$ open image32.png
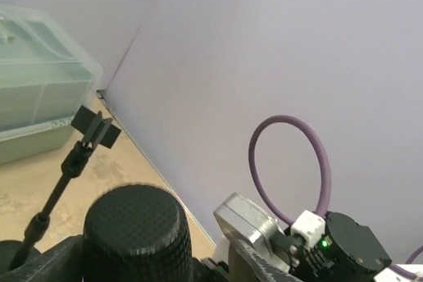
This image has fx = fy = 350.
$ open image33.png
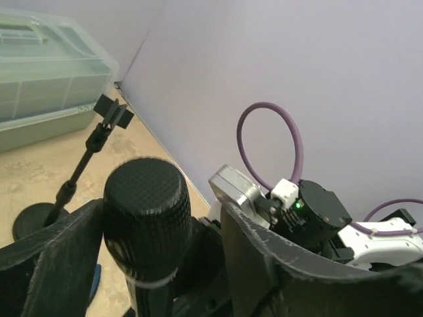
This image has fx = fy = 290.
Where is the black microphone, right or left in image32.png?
left
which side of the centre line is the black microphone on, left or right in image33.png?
left
